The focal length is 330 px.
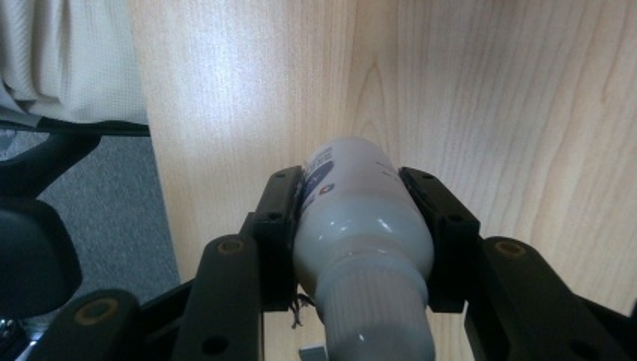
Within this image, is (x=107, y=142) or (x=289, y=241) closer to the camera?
(x=289, y=241)

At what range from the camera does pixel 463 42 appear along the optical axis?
0.552ft

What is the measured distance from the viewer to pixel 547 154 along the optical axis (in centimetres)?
19.2

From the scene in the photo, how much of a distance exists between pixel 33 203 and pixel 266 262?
0.21 metres

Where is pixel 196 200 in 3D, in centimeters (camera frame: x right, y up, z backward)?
(-7.6, -1.3, -20.4)

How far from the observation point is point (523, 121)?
0.18 metres

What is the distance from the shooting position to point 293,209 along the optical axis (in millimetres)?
86

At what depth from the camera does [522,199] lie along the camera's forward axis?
20.4 centimetres

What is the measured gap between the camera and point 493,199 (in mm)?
204

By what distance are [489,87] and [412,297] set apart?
0.16 metres

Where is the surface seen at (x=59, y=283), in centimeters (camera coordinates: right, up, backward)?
(-17.5, -7.0, -21.9)

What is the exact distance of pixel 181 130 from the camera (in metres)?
0.19

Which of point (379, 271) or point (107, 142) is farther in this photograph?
point (107, 142)

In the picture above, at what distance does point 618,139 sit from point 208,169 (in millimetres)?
241

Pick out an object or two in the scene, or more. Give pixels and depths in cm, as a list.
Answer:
- ribbed cap (376, 318): 5.6 cm

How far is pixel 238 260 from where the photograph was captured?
6.8 centimetres

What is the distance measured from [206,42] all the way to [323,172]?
0.12 meters

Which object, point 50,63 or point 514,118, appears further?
point 50,63
